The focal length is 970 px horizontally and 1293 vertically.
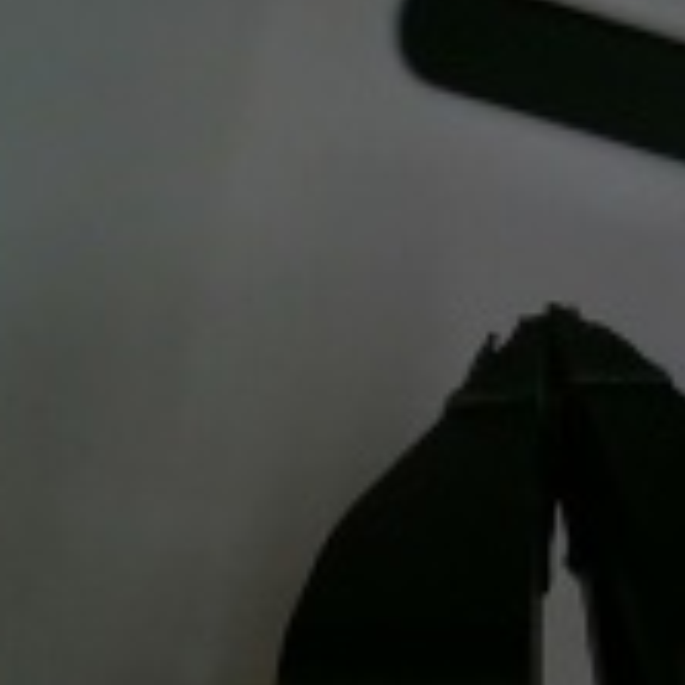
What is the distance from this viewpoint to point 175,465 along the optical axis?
18.2 centimetres

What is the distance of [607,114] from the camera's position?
0.626 feet

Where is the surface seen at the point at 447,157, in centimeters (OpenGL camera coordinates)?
(2.1, 2.7, -18.9)

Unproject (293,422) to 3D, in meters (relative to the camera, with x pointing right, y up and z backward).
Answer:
(-0.008, -0.011, -0.183)

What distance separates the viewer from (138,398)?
0.185 meters

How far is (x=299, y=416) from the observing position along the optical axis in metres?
0.183

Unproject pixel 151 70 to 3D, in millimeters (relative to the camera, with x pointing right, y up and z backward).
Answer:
(-37, 40, -195)

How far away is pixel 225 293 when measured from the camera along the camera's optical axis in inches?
7.37

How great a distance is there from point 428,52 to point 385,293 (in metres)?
0.039

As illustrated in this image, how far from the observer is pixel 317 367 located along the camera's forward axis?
184 mm

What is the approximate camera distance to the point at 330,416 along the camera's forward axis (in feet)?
0.599

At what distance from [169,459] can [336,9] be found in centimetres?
7.4

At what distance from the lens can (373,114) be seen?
0.628 feet

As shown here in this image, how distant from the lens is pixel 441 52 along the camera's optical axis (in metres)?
0.194
